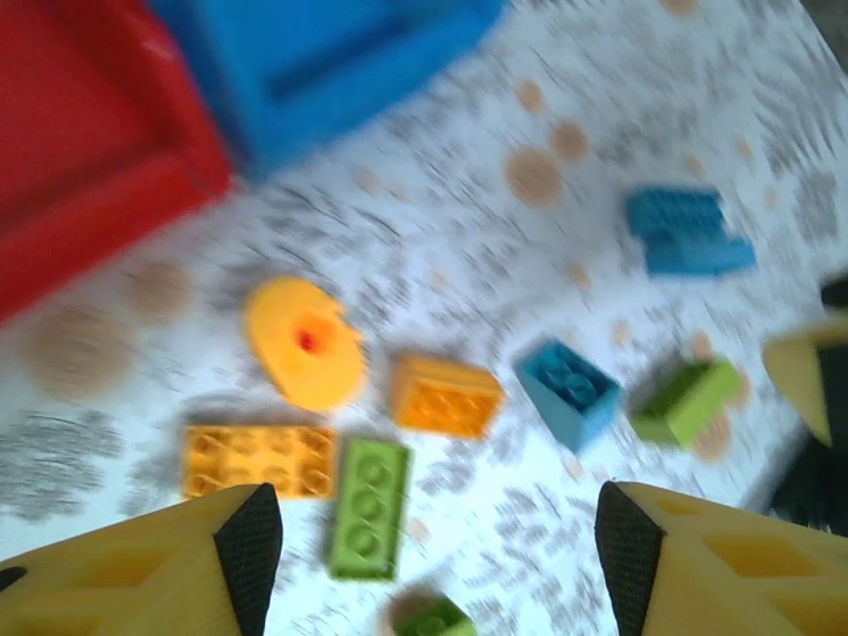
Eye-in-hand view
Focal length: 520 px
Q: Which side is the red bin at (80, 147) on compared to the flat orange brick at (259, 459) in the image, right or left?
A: left
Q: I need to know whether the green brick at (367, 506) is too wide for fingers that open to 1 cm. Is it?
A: yes
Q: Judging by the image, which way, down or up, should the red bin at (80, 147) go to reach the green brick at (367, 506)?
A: down
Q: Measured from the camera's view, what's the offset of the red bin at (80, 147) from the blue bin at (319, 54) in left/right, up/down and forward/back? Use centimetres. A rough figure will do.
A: left by 10 cm, then down by 7 cm, then back by 5 cm
